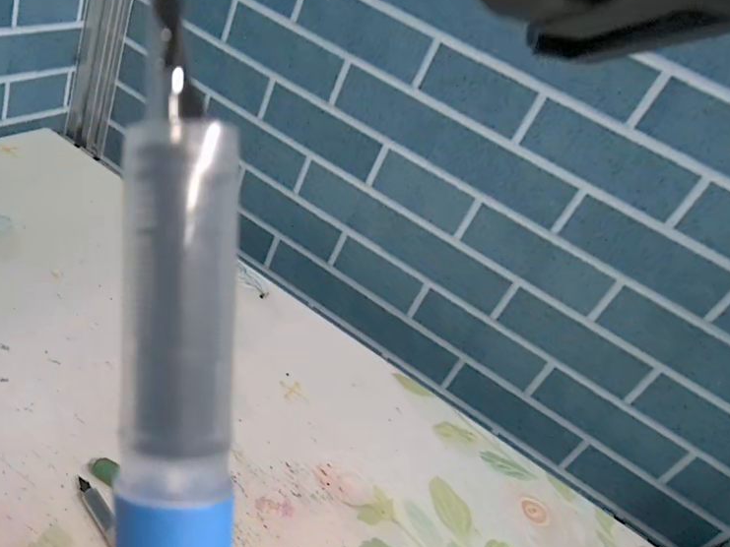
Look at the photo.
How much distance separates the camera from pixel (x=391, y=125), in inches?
25.0 in.
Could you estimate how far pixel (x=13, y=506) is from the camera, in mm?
313 mm.
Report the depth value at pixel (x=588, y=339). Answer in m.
0.621 m.
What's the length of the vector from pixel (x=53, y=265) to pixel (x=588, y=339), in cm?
44.0 cm.
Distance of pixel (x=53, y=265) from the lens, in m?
0.496 m.
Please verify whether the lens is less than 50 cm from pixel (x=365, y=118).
Nope.
